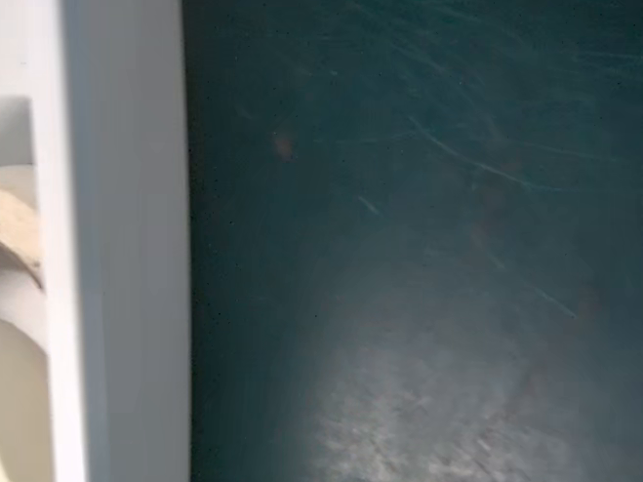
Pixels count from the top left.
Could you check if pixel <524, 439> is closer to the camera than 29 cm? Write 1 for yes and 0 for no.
1
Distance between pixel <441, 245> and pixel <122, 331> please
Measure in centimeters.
9.8
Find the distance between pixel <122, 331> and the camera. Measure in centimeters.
16.2
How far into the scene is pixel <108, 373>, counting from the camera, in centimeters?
15.3
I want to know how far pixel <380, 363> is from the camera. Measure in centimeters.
21.5
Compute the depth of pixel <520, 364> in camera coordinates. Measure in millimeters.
200
